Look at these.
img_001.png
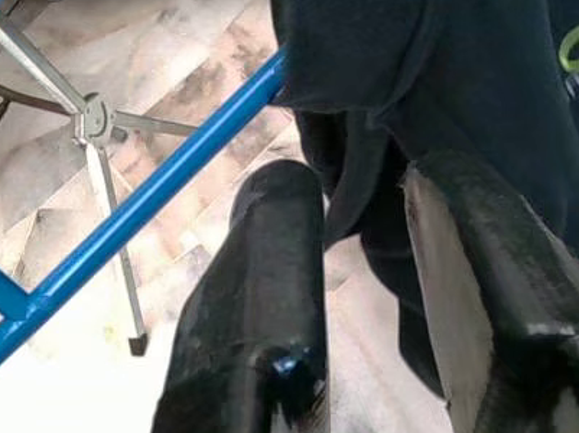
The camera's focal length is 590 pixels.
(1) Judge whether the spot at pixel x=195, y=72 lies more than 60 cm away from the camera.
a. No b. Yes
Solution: b.
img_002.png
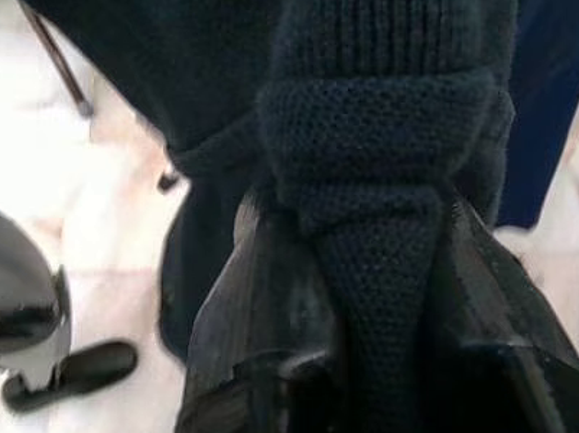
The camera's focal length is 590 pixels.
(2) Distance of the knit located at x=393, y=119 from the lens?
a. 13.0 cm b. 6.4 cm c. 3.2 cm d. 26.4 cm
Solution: b.
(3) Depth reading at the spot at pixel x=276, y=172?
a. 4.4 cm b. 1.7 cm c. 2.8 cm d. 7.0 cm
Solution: d.
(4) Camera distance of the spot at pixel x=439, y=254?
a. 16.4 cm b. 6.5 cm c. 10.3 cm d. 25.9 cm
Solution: b.
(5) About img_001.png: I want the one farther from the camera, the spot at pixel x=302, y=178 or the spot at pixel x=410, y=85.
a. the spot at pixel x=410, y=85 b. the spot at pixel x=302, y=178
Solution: a.
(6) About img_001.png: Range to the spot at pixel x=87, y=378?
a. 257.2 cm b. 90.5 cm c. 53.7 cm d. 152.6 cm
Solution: b.
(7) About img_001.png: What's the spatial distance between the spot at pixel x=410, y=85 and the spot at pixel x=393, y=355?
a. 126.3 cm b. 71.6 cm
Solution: b.
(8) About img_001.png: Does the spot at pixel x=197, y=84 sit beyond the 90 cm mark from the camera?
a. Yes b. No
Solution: a.
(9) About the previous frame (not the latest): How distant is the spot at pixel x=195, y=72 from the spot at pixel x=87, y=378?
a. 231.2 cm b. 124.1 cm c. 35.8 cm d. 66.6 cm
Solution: d.
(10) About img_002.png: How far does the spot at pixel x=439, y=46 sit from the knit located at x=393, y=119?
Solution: 0.9 cm
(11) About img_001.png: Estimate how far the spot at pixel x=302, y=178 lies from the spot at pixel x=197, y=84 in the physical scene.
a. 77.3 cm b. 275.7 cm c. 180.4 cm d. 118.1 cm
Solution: d.
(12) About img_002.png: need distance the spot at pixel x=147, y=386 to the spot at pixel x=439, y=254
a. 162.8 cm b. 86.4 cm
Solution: b.
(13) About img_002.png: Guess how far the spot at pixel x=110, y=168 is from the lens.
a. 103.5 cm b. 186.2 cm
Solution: a.
